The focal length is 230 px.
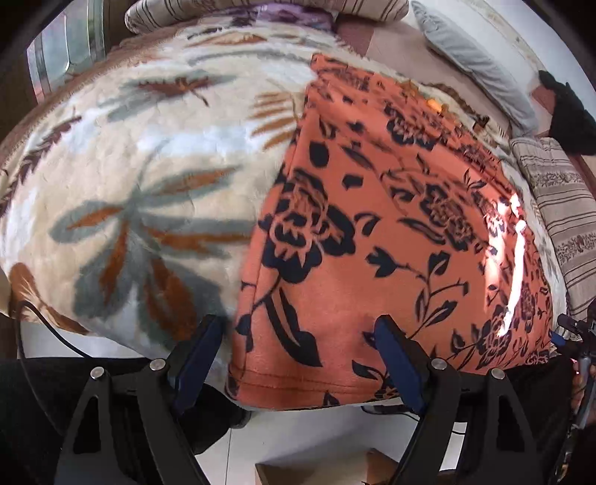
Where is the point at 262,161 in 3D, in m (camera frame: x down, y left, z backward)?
(-0.064, 0.023, -0.143)

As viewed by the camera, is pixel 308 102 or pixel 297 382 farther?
pixel 308 102

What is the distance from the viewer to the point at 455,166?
8.15 inches

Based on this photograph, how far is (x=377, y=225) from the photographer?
14.1cm

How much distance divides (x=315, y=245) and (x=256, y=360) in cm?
6.7

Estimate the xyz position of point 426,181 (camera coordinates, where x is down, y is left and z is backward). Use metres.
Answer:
(-0.072, -0.123, -0.185)

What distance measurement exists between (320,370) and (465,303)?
12.8cm

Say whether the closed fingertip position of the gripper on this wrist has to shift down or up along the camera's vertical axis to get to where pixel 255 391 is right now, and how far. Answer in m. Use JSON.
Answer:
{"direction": "down", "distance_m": 0.031}

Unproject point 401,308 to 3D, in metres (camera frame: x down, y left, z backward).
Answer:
(0.032, -0.064, -0.128)

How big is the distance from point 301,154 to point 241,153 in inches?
1.63

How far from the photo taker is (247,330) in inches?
4.04

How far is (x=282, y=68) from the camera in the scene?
0.813 ft

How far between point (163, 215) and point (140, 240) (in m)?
0.020

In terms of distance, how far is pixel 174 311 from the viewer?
0.342ft

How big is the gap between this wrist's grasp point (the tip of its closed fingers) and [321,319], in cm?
2.0

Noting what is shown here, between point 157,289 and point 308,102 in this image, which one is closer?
point 157,289

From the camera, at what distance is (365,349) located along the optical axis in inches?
4.71

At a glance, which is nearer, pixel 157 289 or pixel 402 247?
pixel 157 289

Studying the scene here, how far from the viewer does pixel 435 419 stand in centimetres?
4.3

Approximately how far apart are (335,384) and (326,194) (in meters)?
0.114

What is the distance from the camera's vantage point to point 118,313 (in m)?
0.097

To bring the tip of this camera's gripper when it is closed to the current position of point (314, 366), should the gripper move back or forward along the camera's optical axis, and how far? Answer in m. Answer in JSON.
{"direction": "back", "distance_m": 0.020}

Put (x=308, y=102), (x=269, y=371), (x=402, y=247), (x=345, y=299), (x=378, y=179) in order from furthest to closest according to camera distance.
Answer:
(x=308, y=102)
(x=378, y=179)
(x=402, y=247)
(x=345, y=299)
(x=269, y=371)

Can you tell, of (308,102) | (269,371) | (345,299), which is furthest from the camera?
(308,102)

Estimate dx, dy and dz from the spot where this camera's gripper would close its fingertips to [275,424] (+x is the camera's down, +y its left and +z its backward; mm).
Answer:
(353, 51, -291)

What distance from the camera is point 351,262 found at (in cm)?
12.7

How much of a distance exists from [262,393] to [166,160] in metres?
0.153
